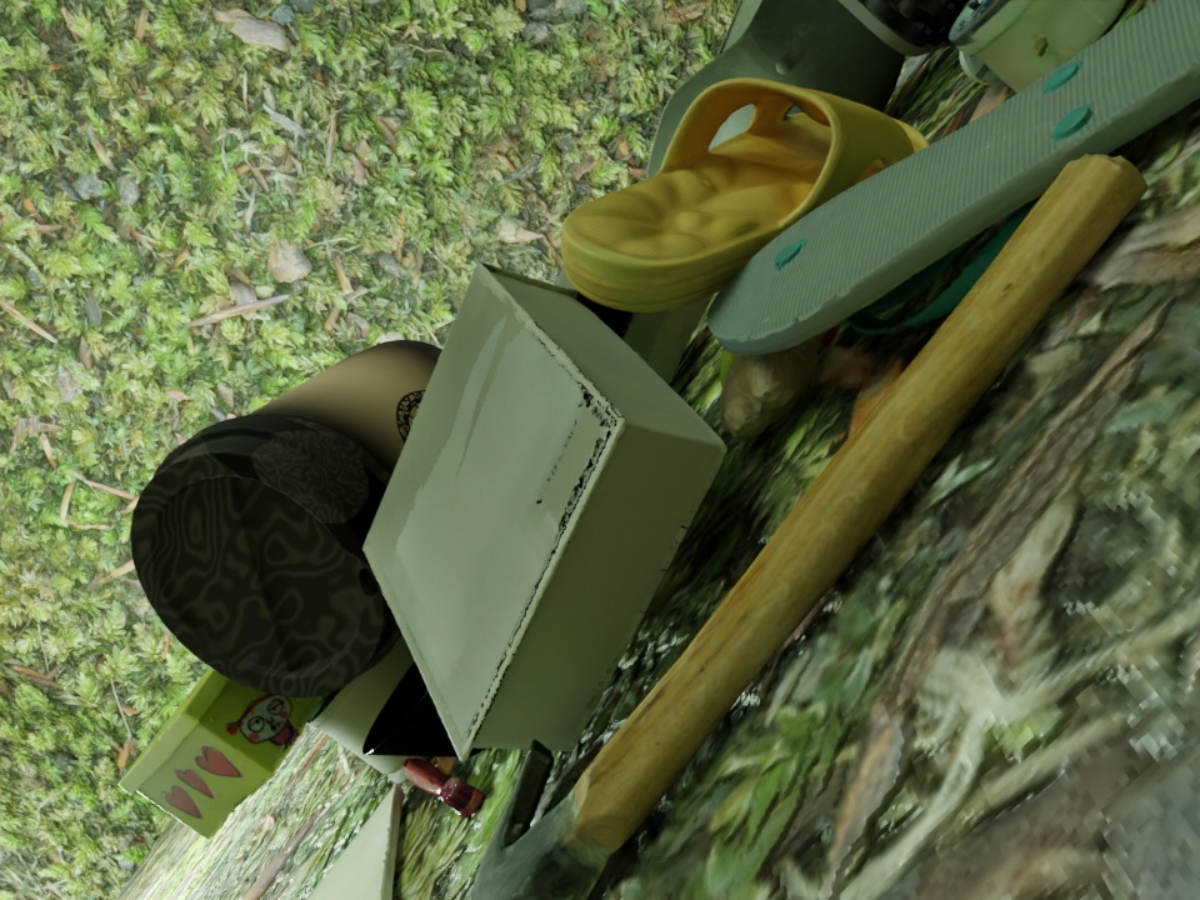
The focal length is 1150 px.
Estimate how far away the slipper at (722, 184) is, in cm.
60.8
